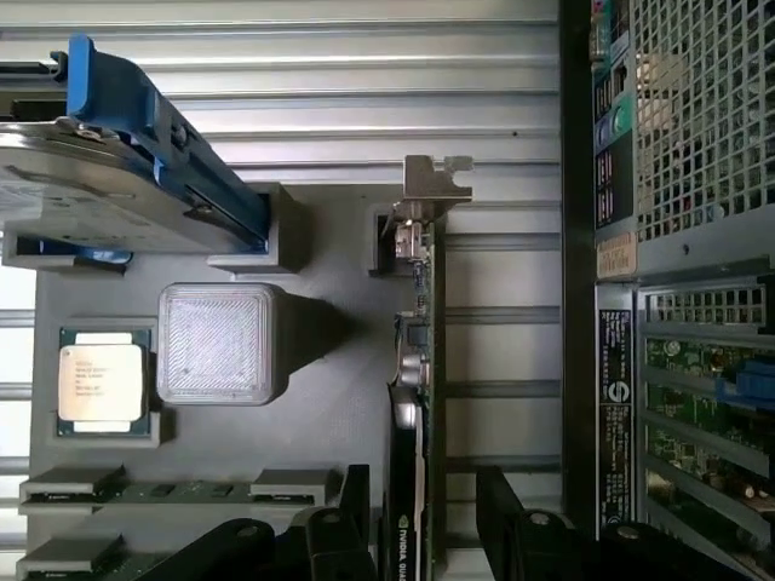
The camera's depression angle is 85°.
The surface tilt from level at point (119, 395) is 3°.
